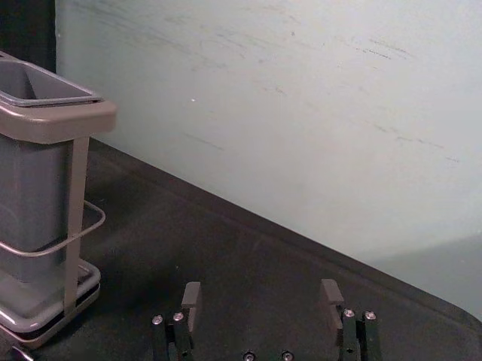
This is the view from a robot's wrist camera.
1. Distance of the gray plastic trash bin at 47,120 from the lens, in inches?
Approximately 5.1 inches.
